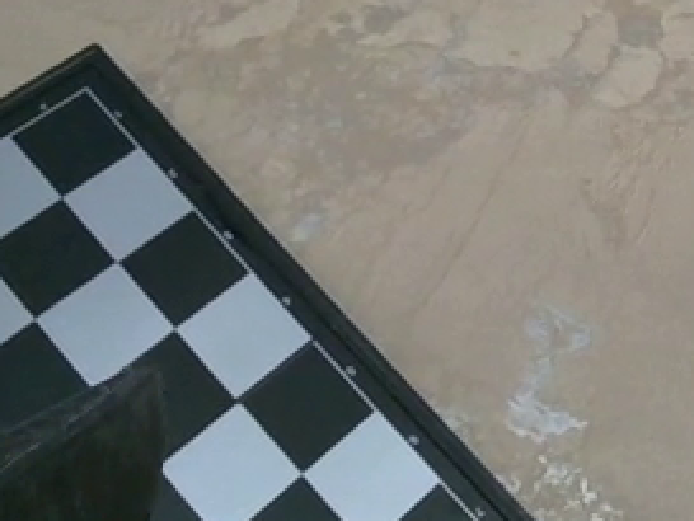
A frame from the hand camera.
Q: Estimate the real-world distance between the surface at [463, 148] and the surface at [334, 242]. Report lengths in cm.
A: 7.4 cm.
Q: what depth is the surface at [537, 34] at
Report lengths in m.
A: 0.468 m.
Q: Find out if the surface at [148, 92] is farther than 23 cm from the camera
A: Yes.
